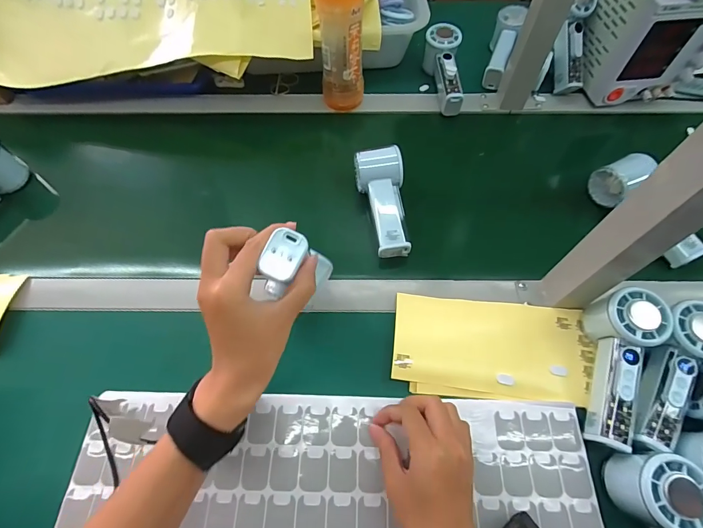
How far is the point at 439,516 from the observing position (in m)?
0.267

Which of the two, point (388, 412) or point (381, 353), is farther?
point (381, 353)

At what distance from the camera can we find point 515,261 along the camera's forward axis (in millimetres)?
839

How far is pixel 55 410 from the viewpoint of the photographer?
0.419 m

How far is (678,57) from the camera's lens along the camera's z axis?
0.518 meters

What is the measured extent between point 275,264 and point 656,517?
35.8cm

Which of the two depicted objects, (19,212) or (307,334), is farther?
(19,212)

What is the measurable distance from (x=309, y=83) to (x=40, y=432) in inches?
23.73

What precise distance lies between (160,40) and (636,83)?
70.4cm

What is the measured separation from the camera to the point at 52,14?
546 millimetres

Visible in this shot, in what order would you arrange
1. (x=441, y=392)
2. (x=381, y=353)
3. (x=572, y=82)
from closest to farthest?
1. (x=441, y=392)
2. (x=381, y=353)
3. (x=572, y=82)

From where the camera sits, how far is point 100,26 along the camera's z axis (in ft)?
1.748

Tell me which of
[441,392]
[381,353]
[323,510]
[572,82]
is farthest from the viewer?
[572,82]

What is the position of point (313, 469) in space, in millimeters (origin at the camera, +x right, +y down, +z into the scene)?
(-35, 189, 332)

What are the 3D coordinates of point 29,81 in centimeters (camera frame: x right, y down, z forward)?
(-46.6, -26.4, 52.4)

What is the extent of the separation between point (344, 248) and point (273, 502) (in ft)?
2.941

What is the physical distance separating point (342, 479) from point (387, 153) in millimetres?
377

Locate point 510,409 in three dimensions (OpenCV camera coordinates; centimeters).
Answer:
(15.8, 14.5, 36.0)

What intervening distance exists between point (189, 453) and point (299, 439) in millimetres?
113

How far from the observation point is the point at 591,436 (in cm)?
34.1

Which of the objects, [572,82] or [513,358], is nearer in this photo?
[513,358]

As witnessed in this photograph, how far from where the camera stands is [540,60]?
1.657ft

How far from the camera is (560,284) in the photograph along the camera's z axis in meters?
0.398
